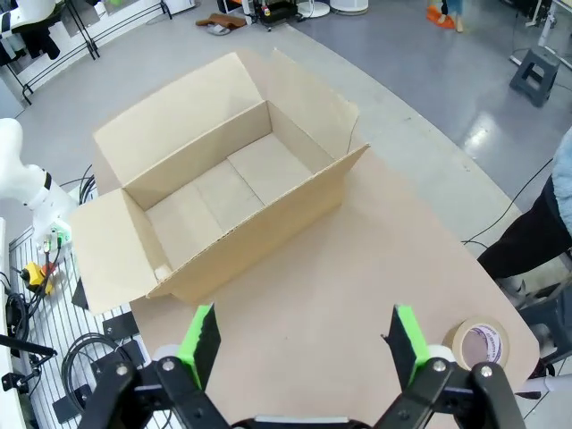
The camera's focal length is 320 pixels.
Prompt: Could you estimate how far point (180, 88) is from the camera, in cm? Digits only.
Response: 57.4

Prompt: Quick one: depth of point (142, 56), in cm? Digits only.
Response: 268.4

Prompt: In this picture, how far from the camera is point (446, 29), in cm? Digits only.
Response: 244.0

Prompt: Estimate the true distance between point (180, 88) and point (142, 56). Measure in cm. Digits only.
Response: 281.8

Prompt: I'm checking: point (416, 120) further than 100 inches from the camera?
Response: No.

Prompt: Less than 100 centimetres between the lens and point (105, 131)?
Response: Yes.

